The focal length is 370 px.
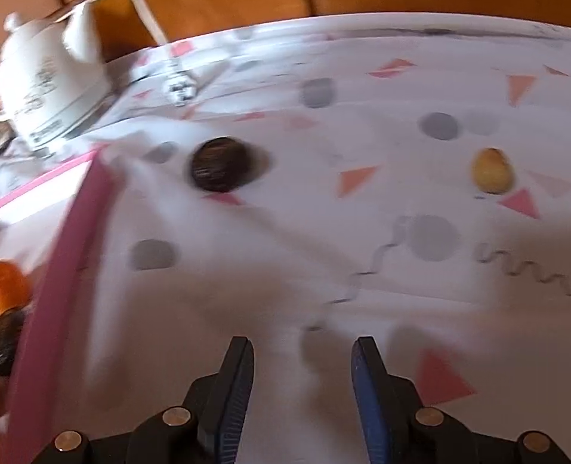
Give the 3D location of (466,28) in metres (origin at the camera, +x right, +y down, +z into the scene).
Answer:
(0.196, -0.228, 0.325)

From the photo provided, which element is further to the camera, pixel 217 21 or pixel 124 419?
pixel 217 21

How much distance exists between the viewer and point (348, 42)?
0.35 metres

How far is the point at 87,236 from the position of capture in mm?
233

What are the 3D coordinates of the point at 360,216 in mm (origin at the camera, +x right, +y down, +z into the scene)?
(41, -9, 201)

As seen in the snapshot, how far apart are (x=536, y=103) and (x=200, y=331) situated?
0.930 feet

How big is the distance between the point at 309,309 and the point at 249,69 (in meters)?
0.30

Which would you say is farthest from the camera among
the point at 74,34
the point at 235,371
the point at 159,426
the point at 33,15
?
the point at 33,15

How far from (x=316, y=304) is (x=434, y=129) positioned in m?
0.16

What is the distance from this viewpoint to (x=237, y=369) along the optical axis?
9.9cm

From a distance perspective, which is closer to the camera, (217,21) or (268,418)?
(268,418)

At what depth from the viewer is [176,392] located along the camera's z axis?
0.497 feet

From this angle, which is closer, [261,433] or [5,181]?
[261,433]

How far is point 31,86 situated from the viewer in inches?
13.37

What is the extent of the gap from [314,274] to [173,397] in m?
0.09

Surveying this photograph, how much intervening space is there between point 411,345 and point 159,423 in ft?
0.36

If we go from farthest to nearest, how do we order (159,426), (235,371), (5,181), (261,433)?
(5,181) → (261,433) → (235,371) → (159,426)

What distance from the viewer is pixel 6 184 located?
37.8cm

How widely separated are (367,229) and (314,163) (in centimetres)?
6.8

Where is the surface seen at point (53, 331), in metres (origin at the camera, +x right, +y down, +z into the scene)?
(-0.136, 0.056, 0.178)

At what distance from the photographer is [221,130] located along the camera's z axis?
285 millimetres

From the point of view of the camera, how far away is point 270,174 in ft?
0.79

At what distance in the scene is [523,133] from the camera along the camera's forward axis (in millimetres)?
218
